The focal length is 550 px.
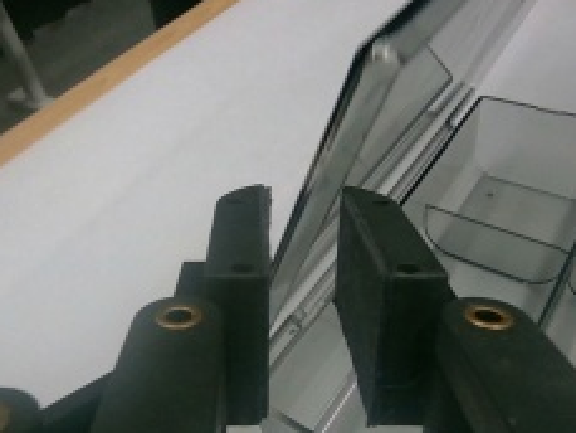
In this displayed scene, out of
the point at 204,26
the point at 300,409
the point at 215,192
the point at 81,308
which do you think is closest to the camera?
the point at 300,409

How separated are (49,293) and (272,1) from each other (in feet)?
1.116

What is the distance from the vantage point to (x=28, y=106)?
5.931ft

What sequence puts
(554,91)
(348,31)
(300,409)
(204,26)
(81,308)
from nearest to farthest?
(300,409), (81,308), (554,91), (348,31), (204,26)

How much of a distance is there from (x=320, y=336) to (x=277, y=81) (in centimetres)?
23.8

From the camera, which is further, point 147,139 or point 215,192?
point 147,139

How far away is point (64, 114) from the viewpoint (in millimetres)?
431

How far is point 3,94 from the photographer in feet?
6.319

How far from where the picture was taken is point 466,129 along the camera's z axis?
252mm

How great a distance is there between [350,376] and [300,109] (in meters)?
0.198

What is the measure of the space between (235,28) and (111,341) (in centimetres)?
30.6

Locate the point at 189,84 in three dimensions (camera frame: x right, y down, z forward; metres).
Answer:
(-0.072, -0.095, 0.398)

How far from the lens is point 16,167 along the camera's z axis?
13.67 inches

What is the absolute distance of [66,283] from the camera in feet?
0.871

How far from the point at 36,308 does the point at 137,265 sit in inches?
2.03

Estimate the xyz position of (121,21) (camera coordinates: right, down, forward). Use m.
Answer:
(-0.699, -0.816, 2.302)

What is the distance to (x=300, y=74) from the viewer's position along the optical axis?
1.276 ft

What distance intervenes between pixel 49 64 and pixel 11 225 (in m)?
2.026

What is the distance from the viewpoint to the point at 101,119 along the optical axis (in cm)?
37.7

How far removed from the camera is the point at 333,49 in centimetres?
41.2

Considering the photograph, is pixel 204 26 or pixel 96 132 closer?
pixel 96 132

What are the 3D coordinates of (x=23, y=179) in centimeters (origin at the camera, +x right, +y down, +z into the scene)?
(-16.5, -2.3, 33.5)

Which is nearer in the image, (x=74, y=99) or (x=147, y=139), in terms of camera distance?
(x=147, y=139)
